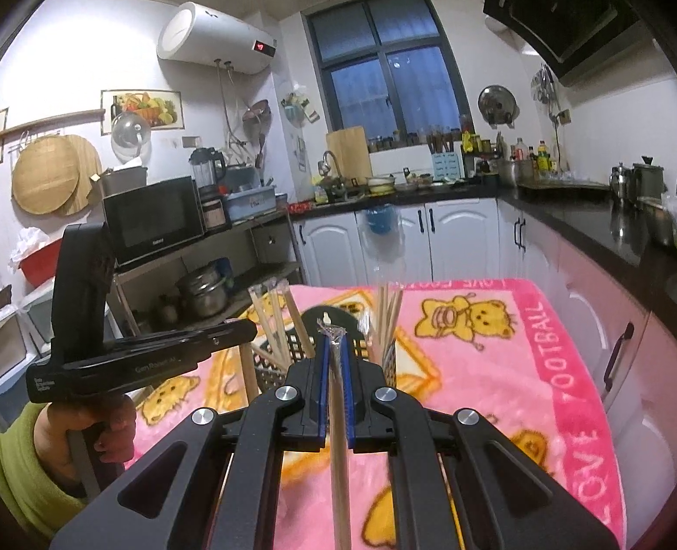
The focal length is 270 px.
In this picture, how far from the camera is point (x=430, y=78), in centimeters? 158.7 centimeters
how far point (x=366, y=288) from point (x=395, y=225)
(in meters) 0.816 meters
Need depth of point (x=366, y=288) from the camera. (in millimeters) 765 millimeters
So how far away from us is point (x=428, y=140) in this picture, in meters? 1.720 meters
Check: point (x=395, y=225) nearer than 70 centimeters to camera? no
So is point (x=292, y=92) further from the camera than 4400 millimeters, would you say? no
